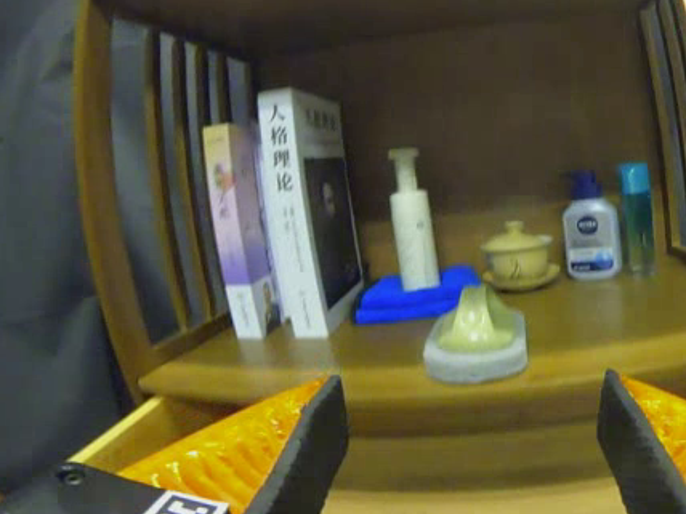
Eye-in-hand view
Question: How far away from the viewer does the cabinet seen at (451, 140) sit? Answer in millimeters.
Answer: 632

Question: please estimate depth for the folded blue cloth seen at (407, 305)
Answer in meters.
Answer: 0.515

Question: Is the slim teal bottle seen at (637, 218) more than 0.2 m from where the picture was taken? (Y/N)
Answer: Y

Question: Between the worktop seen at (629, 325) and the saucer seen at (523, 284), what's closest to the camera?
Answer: worktop

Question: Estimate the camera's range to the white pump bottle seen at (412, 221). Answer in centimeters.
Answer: 56.1

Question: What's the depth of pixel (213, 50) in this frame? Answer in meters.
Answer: 0.585

